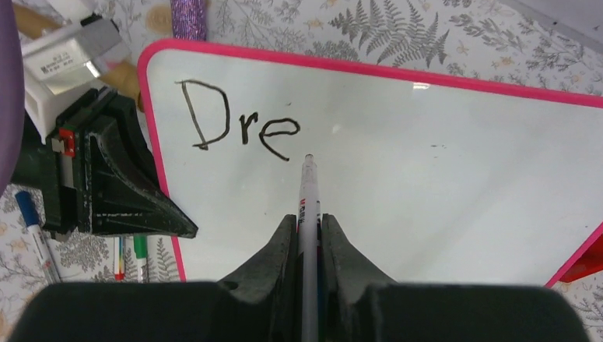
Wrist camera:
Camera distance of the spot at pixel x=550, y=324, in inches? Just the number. 1.2
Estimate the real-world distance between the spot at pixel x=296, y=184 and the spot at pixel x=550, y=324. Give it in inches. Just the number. 8.9
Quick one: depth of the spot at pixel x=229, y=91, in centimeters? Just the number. 21.8
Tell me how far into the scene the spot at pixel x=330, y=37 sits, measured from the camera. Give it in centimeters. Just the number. 43.3
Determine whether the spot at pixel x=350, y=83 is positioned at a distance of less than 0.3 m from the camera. yes
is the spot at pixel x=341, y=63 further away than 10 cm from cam yes
